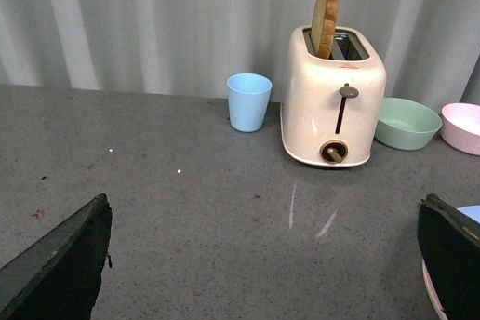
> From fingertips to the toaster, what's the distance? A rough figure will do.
Around 43 cm, I'd say.
